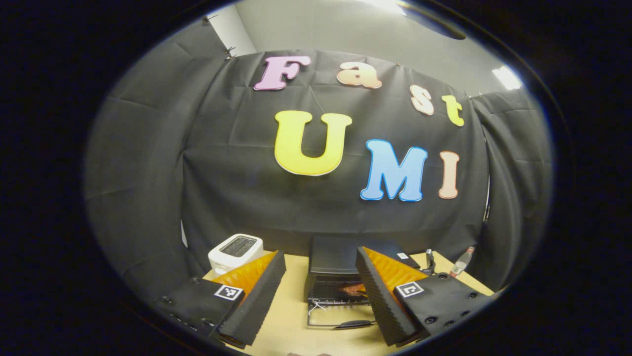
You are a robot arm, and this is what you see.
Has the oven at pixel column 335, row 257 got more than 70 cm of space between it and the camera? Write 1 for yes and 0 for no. 0
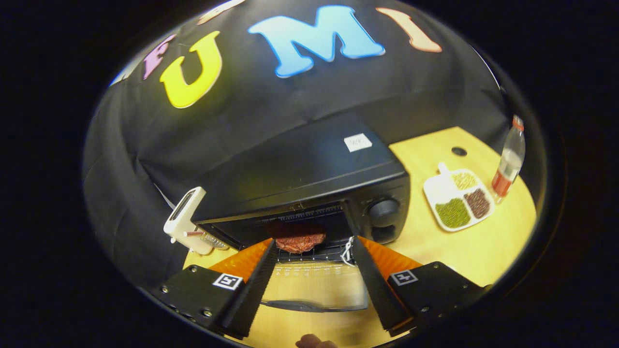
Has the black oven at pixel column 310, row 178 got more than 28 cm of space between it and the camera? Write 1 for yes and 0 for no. 0
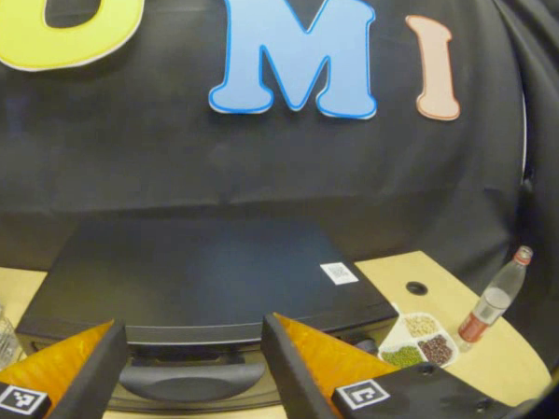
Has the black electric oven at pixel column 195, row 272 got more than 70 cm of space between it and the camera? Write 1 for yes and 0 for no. 0
